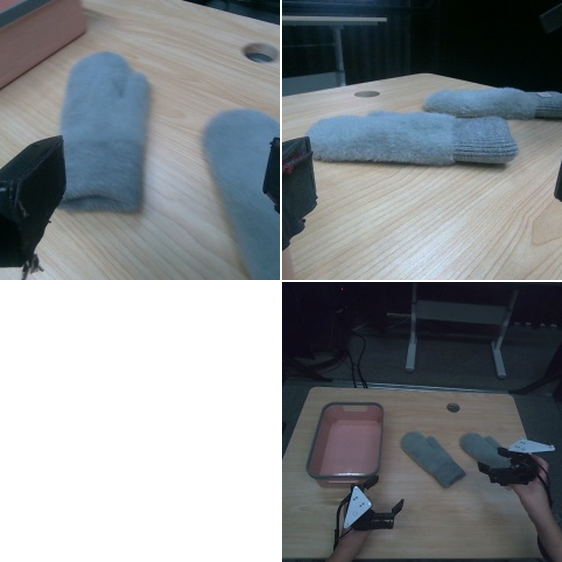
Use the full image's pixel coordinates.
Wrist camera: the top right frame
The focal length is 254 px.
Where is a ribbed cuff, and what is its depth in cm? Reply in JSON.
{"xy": [484, 139], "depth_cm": 24.4}
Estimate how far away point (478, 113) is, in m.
0.380
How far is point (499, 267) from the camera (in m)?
0.153
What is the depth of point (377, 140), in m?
0.257
